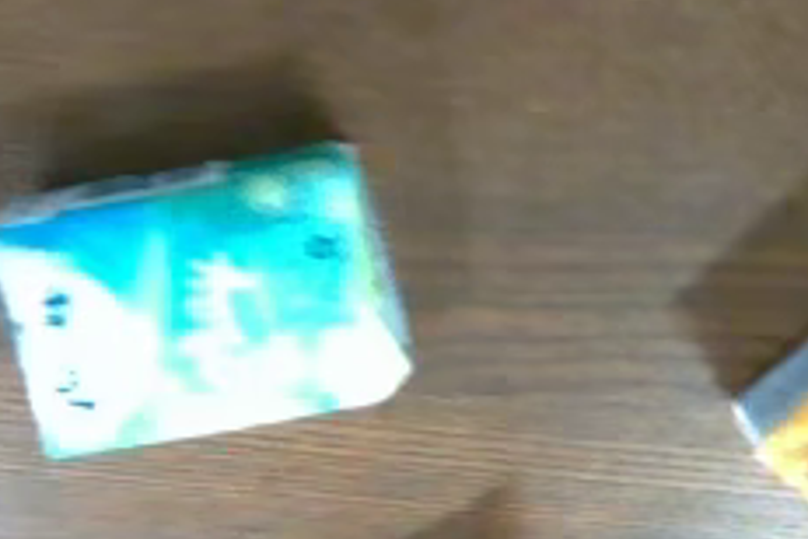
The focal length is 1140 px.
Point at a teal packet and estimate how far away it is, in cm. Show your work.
Position in the image: (194, 285)
Opposite edges: (11, 334), (386, 265)
Apparent size = √((386 − 11)² + (334 − 265)²) = 381 px
Physical size ≈ 7.6 cm
Depth = focal length × physical size / apparent size = 1140 × 7.6 / 381 = 22.7 cm
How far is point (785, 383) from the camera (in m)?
0.255
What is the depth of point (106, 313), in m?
0.223
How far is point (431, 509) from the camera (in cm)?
26.7
